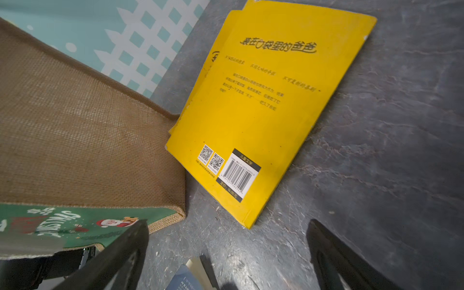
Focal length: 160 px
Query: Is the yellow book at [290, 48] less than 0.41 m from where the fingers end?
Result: yes
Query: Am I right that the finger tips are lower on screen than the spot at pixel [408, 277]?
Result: no
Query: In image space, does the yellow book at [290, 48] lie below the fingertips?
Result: no
